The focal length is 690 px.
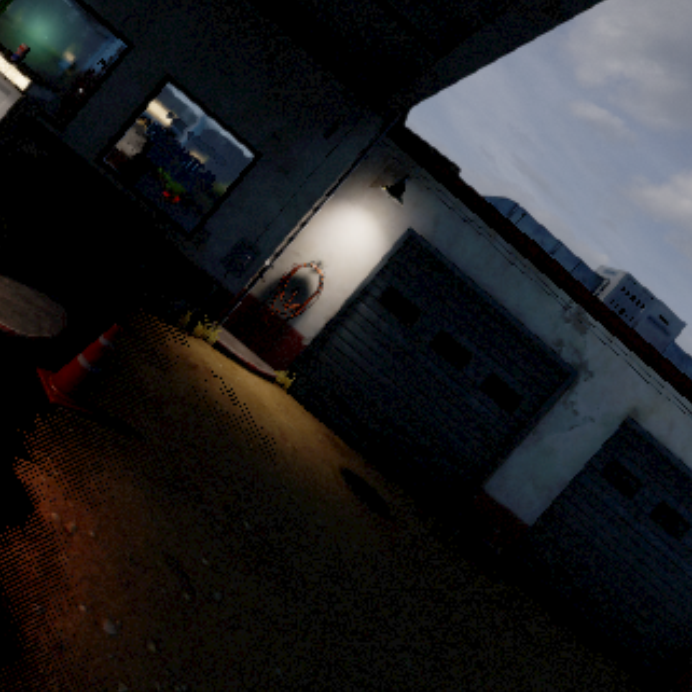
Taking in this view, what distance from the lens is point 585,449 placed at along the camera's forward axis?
38.3 ft

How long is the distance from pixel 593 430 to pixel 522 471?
1298 millimetres

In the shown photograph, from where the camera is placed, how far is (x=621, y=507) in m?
12.2

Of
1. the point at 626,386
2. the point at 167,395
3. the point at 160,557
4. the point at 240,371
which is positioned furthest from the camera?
the point at 626,386

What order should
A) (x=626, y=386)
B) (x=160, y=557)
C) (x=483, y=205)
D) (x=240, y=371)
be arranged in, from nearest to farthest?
1. (x=160, y=557)
2. (x=240, y=371)
3. (x=483, y=205)
4. (x=626, y=386)

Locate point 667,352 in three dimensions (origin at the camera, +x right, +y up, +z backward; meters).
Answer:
(5.63, 0.00, -12.76)

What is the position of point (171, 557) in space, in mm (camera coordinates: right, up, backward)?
(-1194, -1386, -4932)

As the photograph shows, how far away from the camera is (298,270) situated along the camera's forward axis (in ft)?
34.6

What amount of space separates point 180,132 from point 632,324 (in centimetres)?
824

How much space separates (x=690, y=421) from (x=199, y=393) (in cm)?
808

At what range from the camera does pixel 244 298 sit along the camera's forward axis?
10569 millimetres

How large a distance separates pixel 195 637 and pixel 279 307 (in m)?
6.65

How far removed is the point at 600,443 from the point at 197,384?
22.4ft

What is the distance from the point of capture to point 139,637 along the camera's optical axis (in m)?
4.03

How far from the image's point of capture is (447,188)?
1041cm

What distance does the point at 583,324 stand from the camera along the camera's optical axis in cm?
1118

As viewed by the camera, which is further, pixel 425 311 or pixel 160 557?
pixel 425 311

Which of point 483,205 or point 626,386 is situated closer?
point 483,205

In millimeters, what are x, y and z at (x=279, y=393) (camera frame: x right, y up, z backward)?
(-1014, -641, -10571)

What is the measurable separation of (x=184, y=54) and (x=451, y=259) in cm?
502

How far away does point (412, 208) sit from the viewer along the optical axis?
413 inches

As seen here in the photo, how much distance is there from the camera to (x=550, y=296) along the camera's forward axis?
434 inches

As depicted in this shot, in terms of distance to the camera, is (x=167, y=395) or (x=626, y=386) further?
(x=626, y=386)
